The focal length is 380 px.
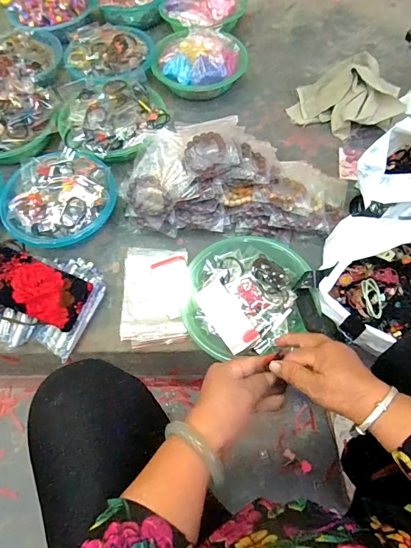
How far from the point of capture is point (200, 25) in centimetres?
100.0

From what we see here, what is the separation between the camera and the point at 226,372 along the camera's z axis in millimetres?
408

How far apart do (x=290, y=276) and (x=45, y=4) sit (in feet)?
3.33

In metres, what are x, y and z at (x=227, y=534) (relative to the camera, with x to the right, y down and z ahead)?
(0.023, 0.271, 0.395)

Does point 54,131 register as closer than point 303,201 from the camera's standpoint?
No

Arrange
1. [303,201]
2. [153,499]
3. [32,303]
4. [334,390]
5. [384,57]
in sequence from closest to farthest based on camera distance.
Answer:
1. [153,499]
2. [334,390]
3. [32,303]
4. [303,201]
5. [384,57]

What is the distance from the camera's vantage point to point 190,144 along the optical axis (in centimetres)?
73.8

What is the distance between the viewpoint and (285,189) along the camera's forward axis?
0.74 m

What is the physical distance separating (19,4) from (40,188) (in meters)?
0.70

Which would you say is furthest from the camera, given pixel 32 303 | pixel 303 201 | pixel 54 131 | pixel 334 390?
pixel 54 131

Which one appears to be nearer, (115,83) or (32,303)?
(32,303)

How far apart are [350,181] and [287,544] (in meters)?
0.74

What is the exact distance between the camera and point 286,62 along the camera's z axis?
1055mm

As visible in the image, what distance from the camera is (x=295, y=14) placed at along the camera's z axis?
118.3cm

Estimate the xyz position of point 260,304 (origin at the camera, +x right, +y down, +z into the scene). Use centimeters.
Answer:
(9.3, 5.1, 64.1)

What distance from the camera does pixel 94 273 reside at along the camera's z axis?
2.383 feet

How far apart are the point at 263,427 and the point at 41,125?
32.37 inches

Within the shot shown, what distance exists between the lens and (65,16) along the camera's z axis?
1055mm

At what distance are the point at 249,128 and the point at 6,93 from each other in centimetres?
56.0

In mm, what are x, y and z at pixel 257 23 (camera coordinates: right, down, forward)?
(159, -760, 1152)

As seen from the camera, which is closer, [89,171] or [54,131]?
[89,171]

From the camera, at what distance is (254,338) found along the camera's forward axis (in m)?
0.61

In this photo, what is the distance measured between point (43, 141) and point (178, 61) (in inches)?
14.57
